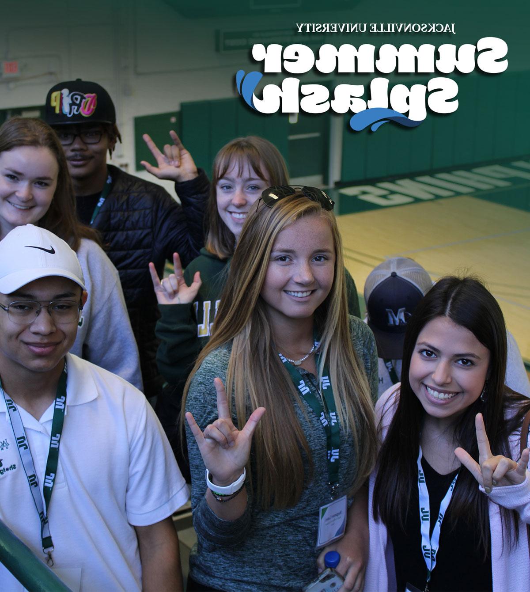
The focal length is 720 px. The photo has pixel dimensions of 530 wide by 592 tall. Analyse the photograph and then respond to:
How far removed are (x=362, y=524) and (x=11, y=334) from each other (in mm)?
1107

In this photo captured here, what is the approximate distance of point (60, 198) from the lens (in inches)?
98.9

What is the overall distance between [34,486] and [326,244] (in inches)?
37.3

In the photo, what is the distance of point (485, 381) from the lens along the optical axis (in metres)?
1.94

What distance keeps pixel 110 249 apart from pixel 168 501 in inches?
60.2

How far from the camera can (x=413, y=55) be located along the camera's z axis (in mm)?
9242

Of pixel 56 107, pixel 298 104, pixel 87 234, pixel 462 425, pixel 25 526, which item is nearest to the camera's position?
pixel 25 526

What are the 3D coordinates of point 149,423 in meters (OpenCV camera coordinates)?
(-0.30, 0.32, 1.82)

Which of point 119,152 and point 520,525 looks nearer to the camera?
point 520,525

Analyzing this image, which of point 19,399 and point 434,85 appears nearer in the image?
point 19,399

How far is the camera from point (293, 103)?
10.5 metres

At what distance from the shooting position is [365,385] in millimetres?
1987

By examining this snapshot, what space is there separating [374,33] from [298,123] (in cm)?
206

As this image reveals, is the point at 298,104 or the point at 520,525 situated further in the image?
the point at 298,104

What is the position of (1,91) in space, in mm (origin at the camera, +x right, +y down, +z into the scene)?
(-2936, -2281, 7984)

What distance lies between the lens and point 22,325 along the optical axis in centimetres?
170

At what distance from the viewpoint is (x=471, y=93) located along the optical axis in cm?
966

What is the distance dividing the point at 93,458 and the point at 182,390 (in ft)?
2.86

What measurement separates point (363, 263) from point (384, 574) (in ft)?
23.7

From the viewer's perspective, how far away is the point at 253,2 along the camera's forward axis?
9.71 m

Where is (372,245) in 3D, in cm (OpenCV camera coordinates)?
(145, -67, 962)

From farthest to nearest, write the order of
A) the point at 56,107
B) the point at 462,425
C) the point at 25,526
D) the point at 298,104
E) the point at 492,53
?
1. the point at 298,104
2. the point at 492,53
3. the point at 56,107
4. the point at 462,425
5. the point at 25,526

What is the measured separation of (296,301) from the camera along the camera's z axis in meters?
1.90
